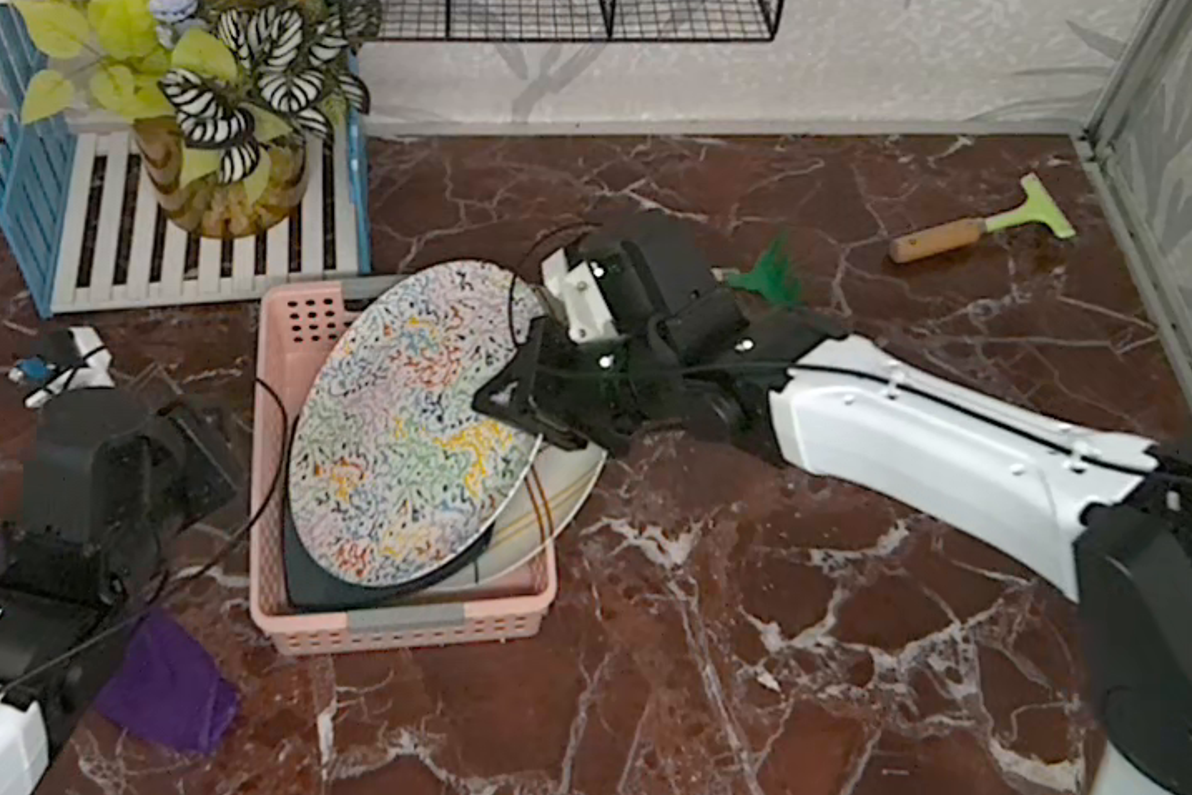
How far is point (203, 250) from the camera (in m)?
1.113
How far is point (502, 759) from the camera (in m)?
0.850
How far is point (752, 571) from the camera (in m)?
0.937
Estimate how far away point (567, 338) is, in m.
0.803
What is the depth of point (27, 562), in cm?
61.2
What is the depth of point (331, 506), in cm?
92.0
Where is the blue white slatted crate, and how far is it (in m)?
(75, 225), 1.138 m
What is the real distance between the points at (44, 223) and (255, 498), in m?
0.371
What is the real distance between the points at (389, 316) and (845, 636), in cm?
42.1
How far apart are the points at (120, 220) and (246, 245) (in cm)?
12.6
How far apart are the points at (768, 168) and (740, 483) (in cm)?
35.4
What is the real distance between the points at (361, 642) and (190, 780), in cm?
14.5
